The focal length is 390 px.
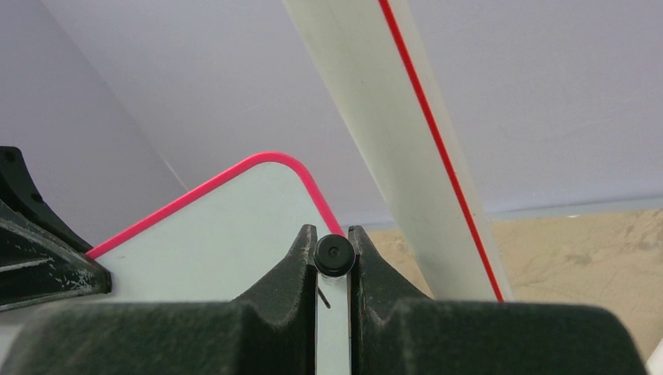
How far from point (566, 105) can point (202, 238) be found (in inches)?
15.81

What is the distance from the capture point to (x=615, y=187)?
1.441ft

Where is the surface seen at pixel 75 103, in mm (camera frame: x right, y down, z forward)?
(-473, -156, 712)

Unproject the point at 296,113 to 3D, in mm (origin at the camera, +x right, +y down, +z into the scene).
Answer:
(-53, -113, 593)

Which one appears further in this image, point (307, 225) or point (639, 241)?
point (639, 241)

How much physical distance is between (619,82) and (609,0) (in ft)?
0.27

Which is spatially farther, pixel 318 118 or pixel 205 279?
pixel 318 118

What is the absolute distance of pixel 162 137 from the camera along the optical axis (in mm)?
785

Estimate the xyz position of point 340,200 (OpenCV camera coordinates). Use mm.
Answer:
(15, 22, 662)

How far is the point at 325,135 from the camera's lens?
1.947 feet

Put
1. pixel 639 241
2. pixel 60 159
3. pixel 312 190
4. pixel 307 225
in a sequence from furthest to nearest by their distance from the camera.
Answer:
pixel 60 159
pixel 639 241
pixel 312 190
pixel 307 225

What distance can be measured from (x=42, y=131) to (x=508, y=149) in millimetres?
747

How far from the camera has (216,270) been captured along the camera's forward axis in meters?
0.23

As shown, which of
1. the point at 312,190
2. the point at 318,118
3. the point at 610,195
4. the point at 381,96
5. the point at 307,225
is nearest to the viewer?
the point at 381,96

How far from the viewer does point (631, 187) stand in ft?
1.41

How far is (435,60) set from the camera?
45.0cm

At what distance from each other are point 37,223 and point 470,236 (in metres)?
0.26

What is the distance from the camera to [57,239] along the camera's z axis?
0.756 feet

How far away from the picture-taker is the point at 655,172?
41.2 cm

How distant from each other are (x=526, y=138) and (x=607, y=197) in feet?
0.39

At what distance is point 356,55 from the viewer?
81 millimetres

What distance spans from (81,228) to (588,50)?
80.0cm
